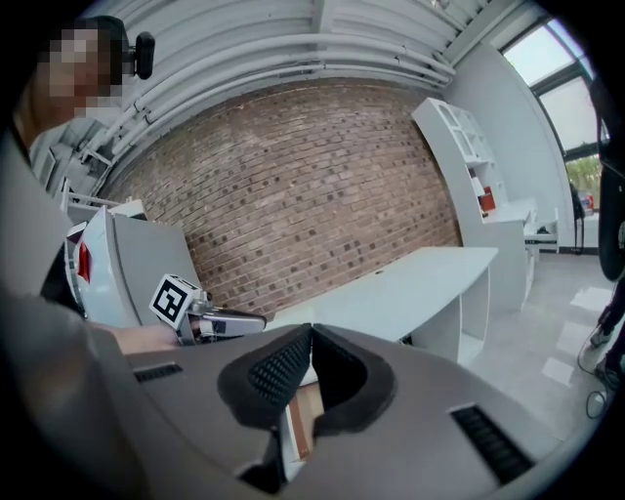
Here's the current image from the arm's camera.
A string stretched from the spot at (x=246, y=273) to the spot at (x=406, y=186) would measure 52.6 in.
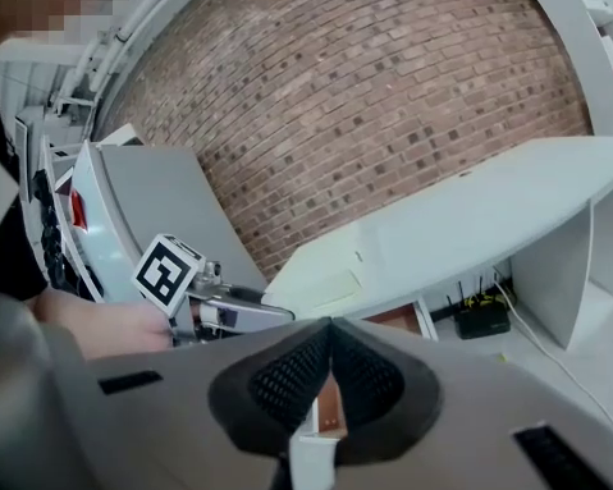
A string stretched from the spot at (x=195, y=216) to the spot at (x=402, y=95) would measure 40.6 in.
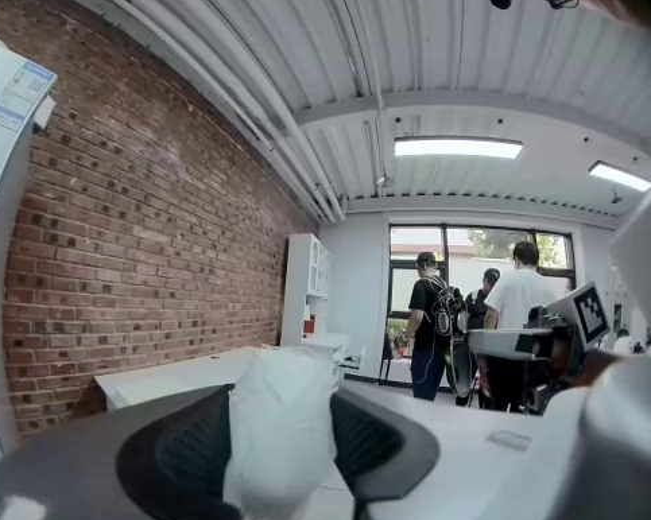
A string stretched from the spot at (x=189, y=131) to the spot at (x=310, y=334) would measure 92.1 in.
